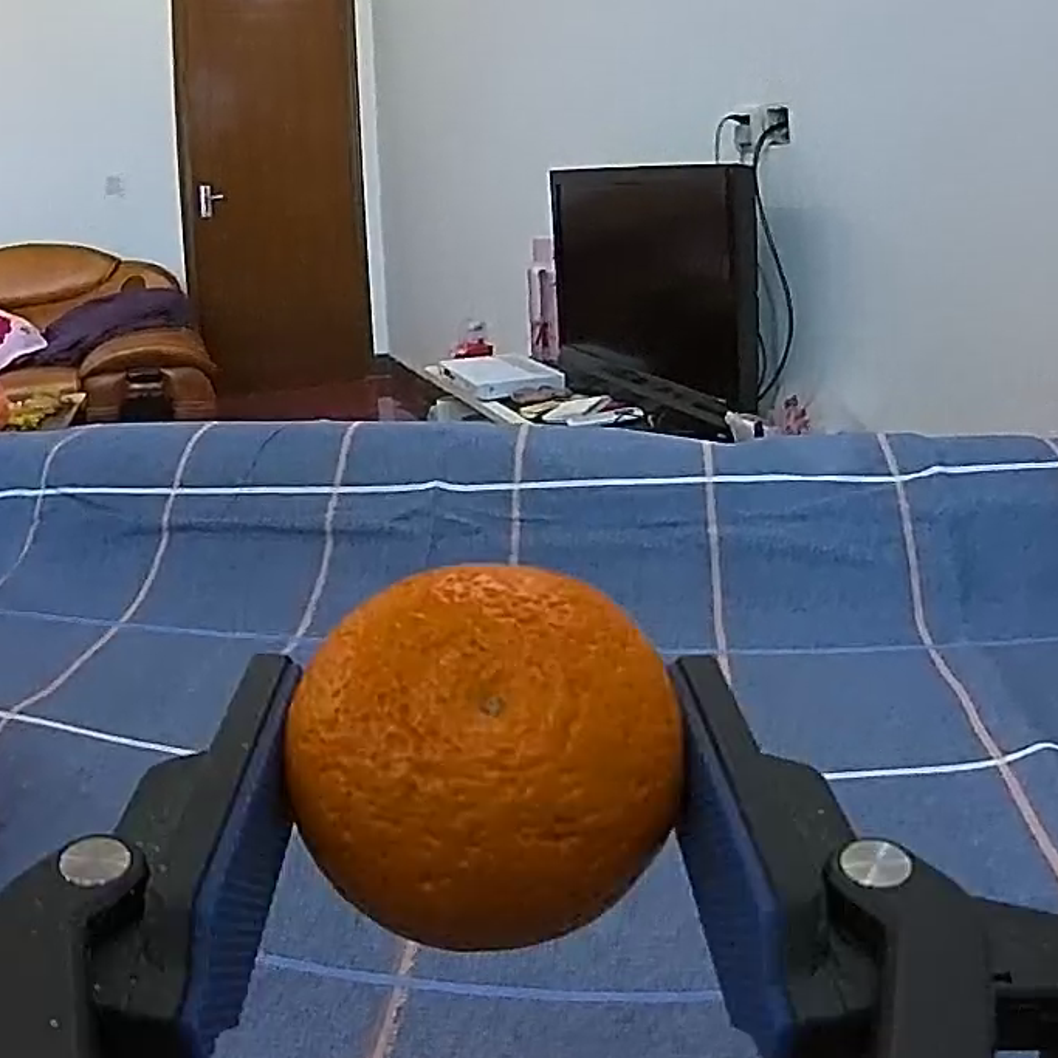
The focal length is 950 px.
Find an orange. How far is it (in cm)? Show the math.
Position in the image: (485, 731)
Opposite edges: (285, 758), (682, 758)
Span in pixels = 682 - 285 = 397 px
True span ~ 4.2 cm
Distance = focal length * true span / span in pixels = 950 * 4.2 / 397 = 10.1 cm
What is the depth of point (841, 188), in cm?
150.5
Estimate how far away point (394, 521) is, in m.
0.439
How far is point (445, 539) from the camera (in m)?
0.431
